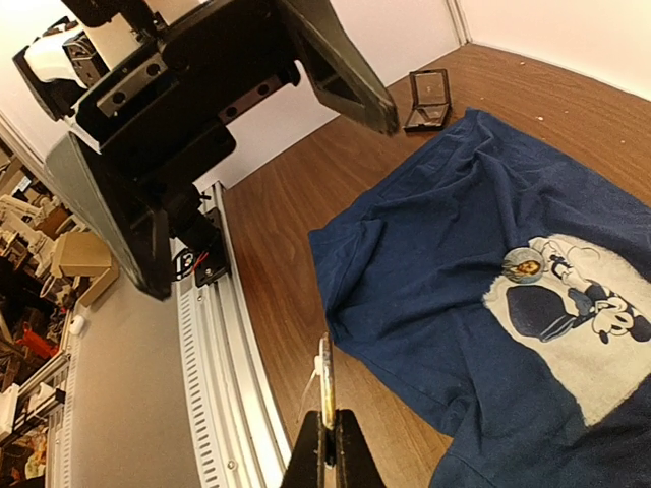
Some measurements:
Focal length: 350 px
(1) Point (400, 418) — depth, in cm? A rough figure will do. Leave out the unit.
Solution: 29
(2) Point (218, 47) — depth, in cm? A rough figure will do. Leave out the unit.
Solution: 13
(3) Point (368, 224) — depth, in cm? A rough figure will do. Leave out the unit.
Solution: 45
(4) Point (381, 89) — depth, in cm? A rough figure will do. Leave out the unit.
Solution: 10
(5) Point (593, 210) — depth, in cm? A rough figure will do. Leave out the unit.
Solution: 31
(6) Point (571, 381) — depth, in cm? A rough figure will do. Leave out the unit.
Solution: 23
